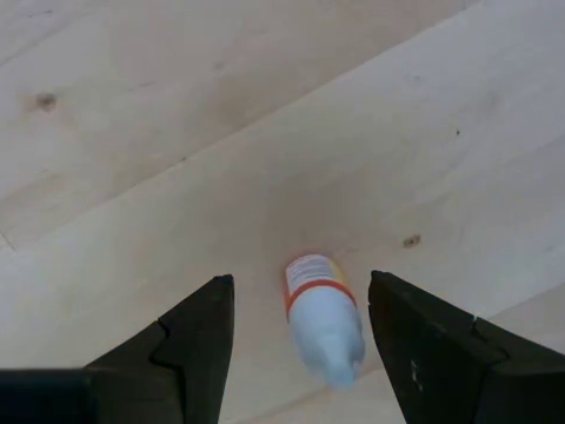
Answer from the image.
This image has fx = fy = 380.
Tell me the distance from the viewpoint to the point at <143, 187>. Give it in centimeters.
11.2 cm
What's the camera-distance offset of the point at <527, 174> beyond the point at <8, 27>? Give it in centimeters.
2.1 cm
From this vantage point, how far off is the point at <278, 55>? Give it in centimeters.
10.6 cm
The point at <118, 44>: less than 20 cm from camera? Write 1 for yes and 0 for no.
1
